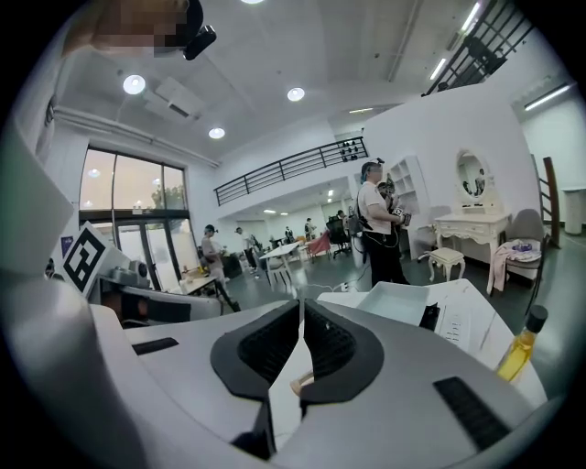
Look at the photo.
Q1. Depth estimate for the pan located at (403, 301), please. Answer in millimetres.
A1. Approximately 315 mm.

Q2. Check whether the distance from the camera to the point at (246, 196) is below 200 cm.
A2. no

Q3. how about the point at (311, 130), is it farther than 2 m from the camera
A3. yes

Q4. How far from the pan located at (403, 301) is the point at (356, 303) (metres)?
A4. Roughly 0.236 m in a straight line.

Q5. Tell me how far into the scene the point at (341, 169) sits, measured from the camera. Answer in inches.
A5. It's about 160.6 in away.

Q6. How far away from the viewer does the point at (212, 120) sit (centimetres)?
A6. It's roughly 321.6 cm from the lens.

